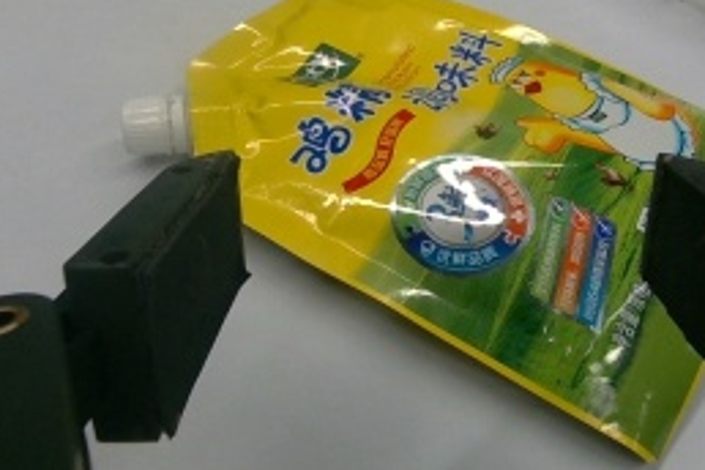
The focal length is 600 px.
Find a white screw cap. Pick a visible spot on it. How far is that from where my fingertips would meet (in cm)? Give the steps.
Where the fingertips would meet: pixel (438, 195), depth ≈ 11.4 cm
White screw cap: pixel (151, 116), depth ≈ 20.0 cm
Forward = object depth - fingertip depth = 20.0 - 11.4 = 8.6 cm
Right of the fingertips ≈ -9.0 cm
Down from the fingertips ≈ -2.1 cm
Total distance = √(forward² + right² + down²) = √(8.6² + (-9.0)² + (-2.1)²) = 12.6 cm
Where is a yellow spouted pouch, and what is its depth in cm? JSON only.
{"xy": [446, 146], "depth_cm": 19.5}
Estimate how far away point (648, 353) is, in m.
0.155
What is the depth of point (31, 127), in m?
0.225
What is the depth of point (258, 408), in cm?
15.9
